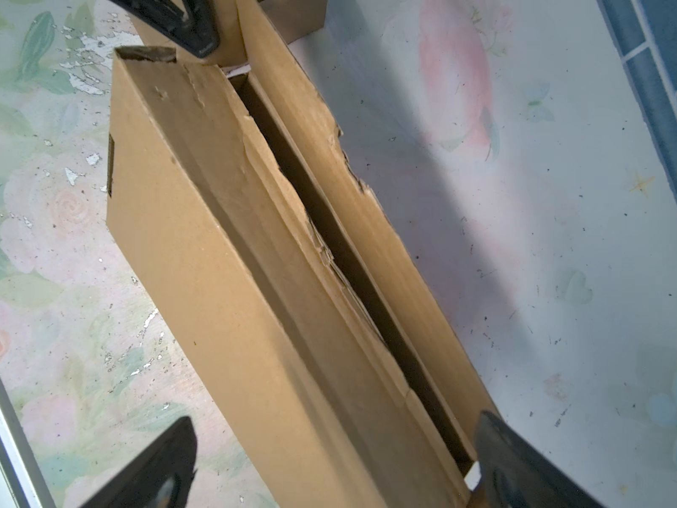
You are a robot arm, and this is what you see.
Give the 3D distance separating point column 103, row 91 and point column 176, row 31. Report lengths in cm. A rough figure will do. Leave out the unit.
20
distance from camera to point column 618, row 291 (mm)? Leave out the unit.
328
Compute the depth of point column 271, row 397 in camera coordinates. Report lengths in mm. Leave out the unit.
151
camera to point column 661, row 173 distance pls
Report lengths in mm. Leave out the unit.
344
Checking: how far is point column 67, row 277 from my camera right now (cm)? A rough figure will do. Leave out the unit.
26
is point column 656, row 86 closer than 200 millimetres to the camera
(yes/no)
No.
